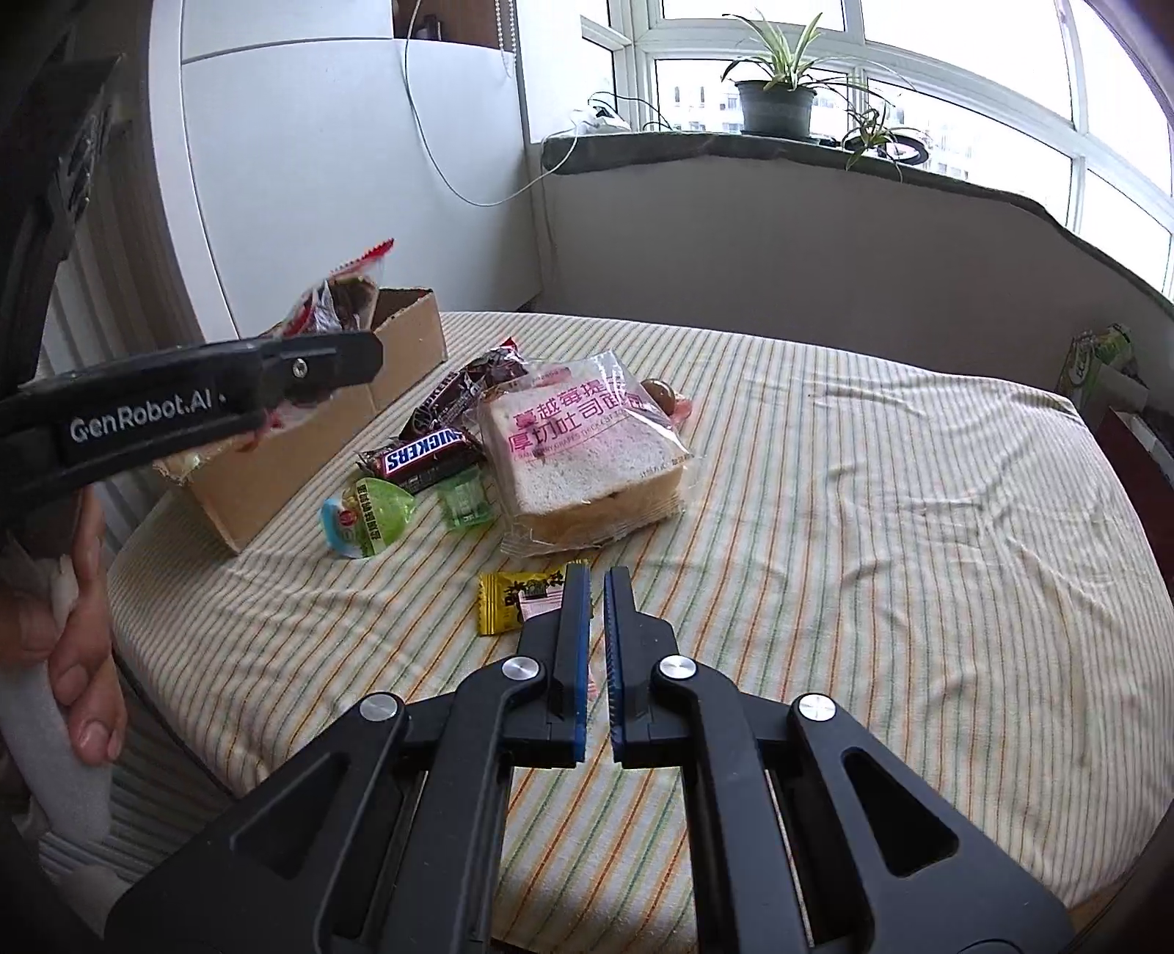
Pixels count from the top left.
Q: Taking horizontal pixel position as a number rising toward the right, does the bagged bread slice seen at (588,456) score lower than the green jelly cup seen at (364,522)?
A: no
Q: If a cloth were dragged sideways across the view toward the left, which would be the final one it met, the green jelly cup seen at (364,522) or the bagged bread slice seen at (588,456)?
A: the green jelly cup
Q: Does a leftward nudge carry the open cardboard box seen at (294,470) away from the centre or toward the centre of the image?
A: away from the centre
